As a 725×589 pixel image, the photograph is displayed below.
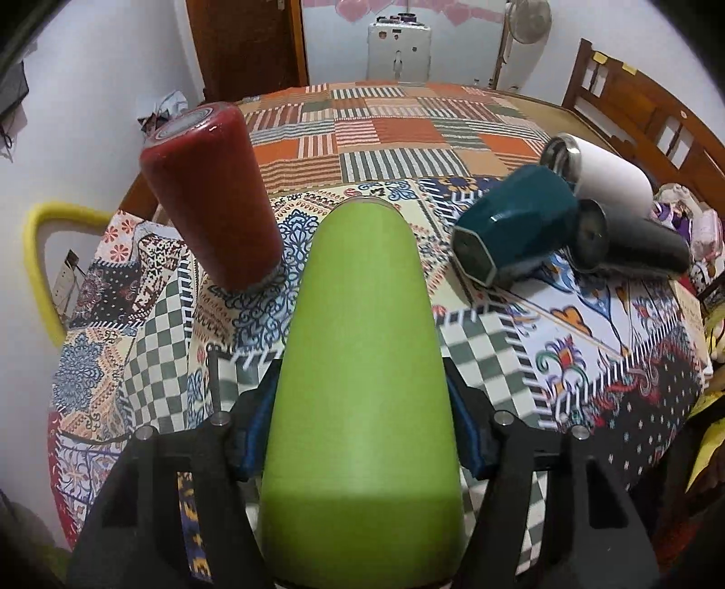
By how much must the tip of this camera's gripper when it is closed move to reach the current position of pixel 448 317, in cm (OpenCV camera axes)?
(5.7, -1.7, 4.8)

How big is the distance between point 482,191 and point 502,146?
0.592m

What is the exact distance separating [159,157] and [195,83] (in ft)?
9.193

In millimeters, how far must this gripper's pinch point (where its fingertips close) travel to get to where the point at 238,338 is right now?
95

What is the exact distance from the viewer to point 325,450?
0.203ft

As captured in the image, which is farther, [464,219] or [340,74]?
[340,74]

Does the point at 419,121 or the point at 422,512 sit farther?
the point at 419,121

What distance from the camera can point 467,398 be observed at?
0.083 m

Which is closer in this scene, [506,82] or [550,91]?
[550,91]

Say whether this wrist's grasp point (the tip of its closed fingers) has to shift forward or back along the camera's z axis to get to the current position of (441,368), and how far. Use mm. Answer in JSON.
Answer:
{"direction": "back", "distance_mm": 39}

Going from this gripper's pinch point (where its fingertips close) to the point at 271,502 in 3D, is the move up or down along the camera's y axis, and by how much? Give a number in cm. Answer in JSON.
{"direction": "down", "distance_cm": 2.2}

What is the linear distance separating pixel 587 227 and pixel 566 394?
0.135 m

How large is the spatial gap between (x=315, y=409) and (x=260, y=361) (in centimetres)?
10.9

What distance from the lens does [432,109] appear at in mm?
782

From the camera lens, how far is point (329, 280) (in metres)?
0.103

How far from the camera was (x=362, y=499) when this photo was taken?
0.051 metres

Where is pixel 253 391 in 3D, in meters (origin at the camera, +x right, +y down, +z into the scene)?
(-0.038, 0.035, 0.088)

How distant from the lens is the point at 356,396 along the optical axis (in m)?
0.072

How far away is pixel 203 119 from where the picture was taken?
95 millimetres

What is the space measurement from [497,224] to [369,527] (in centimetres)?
16.2

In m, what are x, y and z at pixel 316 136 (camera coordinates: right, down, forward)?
(-0.125, -0.424, 0.670)

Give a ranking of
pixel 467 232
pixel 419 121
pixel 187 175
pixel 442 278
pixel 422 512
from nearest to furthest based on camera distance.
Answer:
1. pixel 422 512
2. pixel 187 175
3. pixel 467 232
4. pixel 442 278
5. pixel 419 121

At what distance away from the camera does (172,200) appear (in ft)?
0.355

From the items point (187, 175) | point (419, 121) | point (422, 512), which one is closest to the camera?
point (422, 512)

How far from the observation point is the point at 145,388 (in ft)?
0.583

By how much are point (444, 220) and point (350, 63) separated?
1.955m

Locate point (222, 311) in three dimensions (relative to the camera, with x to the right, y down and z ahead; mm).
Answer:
(-101, 14, 182)
